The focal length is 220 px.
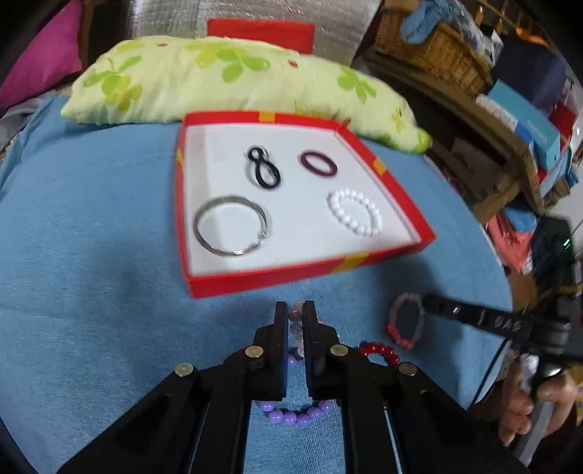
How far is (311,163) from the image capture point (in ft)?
0.917

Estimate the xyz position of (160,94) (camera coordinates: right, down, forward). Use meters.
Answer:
(-0.196, -0.234, 0.232)

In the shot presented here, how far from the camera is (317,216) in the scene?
226 millimetres

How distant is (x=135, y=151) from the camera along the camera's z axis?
222 mm

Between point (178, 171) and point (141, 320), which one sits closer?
point (141, 320)

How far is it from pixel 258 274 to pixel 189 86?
1.020 feet

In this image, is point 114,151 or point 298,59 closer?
point 114,151

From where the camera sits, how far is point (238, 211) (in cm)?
20.1

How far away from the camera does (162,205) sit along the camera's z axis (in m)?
0.188

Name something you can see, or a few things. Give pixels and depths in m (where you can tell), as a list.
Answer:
- purple bead bracelet (297, 419)
- white floor (297, 209): 0.222 m
- red bead bracelet (380, 350)

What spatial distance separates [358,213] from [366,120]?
25.3cm

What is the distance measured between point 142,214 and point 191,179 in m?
0.064

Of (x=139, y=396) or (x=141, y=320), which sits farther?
(x=141, y=320)

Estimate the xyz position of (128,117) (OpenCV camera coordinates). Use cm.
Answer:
(-26.0, -21.2, 23.8)

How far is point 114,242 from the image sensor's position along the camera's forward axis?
0.499ft

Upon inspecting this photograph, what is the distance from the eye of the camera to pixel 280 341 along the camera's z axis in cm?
8.3

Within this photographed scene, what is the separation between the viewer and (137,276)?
0.144m

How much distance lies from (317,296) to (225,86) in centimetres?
32.4
